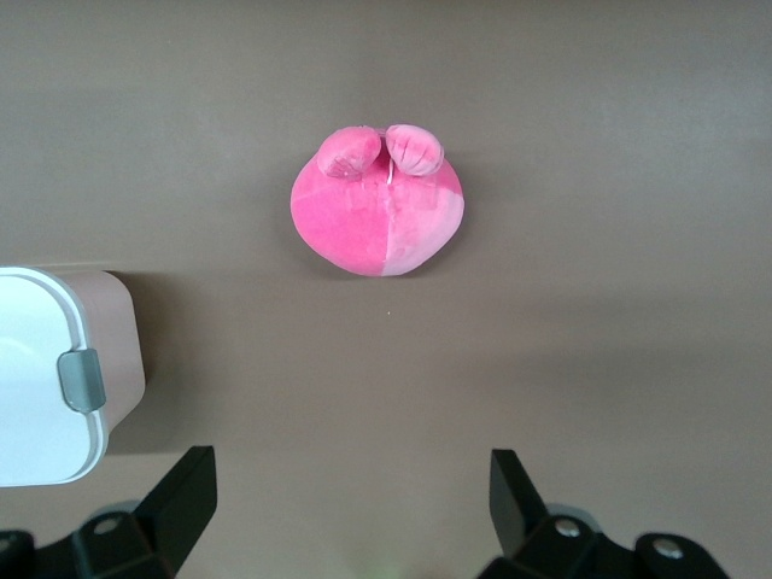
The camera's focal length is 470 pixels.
The lateral shift required before the jaws line up with the lid is 12.7 inches left.
